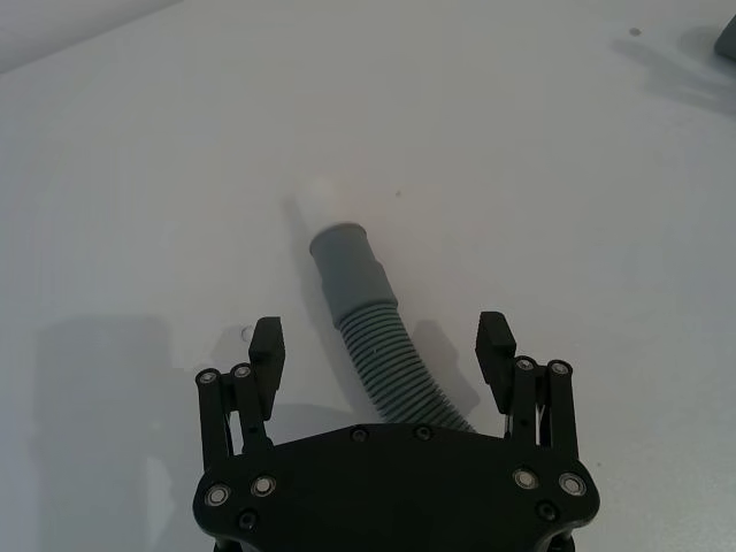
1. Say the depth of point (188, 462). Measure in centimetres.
about 17.8 cm
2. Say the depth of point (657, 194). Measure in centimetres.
about 22.3 cm
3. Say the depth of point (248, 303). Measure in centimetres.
about 20.3 cm
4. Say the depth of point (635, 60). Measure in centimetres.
about 25.6 cm
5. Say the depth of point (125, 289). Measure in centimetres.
about 20.2 cm
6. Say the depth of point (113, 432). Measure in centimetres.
about 18.0 cm
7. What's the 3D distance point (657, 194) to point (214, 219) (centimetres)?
about 21.7 cm
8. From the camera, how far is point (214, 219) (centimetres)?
about 21.4 cm
